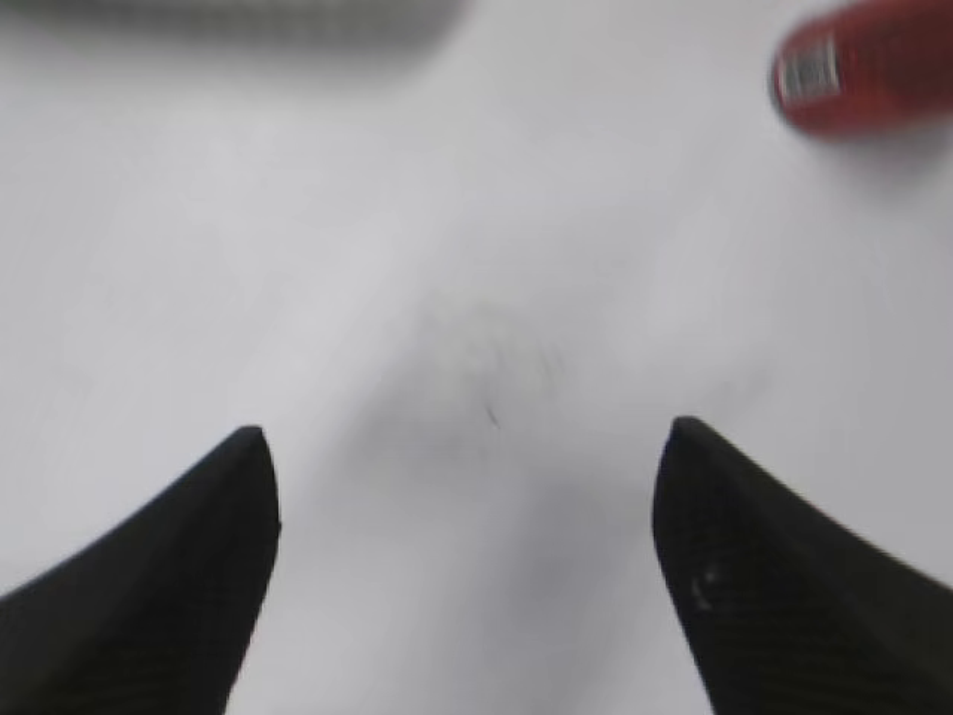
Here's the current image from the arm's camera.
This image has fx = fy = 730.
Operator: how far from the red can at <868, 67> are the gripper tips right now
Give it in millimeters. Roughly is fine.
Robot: 191
